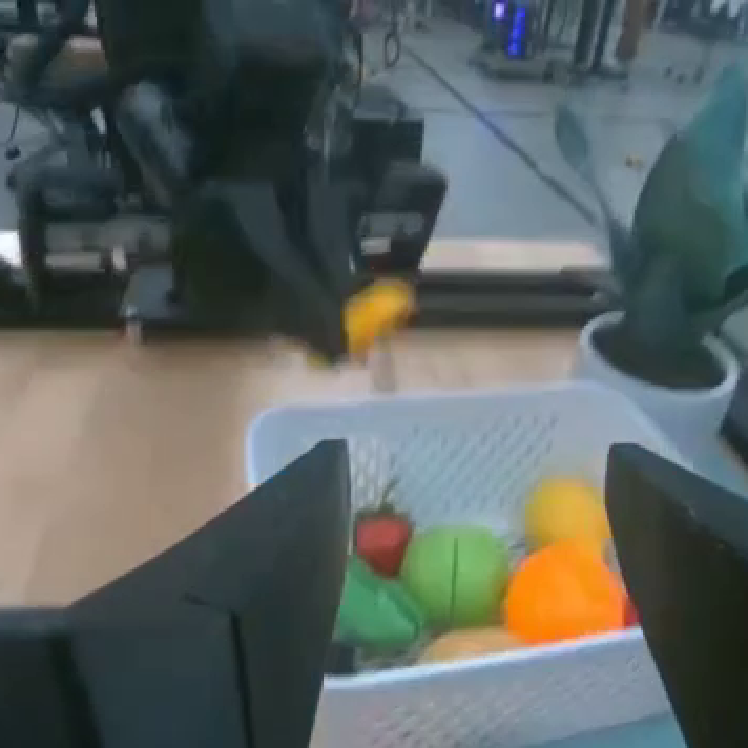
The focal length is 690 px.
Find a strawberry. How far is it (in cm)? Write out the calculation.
Location: (381, 536)
Opposite edges: (364, 560), (404, 515)
Apparent size = sqrt((404 - 364)^2 + (560 - 515)^2) = 60 px
Physical size: about 3.0 cm
Distance from the camera = focal length * physical size / apparent size = 690 * 3.0 / 60 = 34.5 cm
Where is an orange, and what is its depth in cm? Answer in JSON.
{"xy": [564, 595], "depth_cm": 29.6}
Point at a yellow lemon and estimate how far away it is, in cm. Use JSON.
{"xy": [564, 513], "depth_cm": 34.7}
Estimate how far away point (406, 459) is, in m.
0.358
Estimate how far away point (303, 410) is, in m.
0.328
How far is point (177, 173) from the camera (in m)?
0.267
